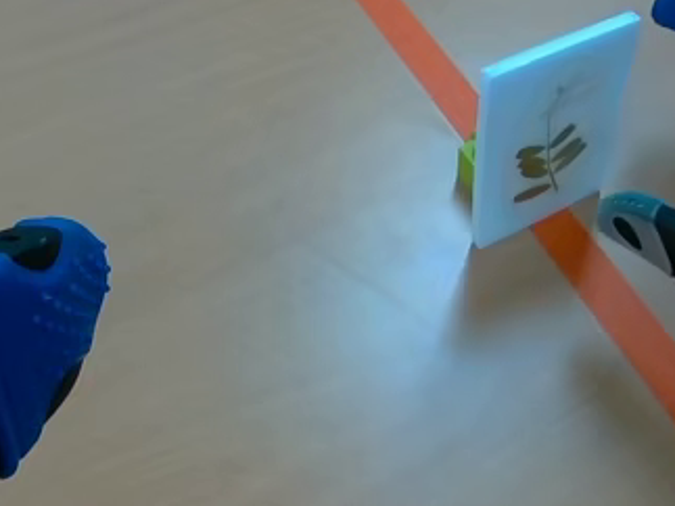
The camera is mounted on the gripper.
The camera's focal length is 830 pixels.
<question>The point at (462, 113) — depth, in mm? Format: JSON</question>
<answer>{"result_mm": 371}</answer>
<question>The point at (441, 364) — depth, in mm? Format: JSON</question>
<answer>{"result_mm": 312}</answer>
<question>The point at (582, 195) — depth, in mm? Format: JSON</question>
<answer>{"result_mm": 340}</answer>
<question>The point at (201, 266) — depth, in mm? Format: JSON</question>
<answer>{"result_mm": 341}</answer>
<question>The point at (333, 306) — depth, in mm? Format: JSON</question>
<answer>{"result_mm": 328}</answer>
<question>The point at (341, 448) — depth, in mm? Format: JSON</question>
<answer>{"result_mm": 299}</answer>
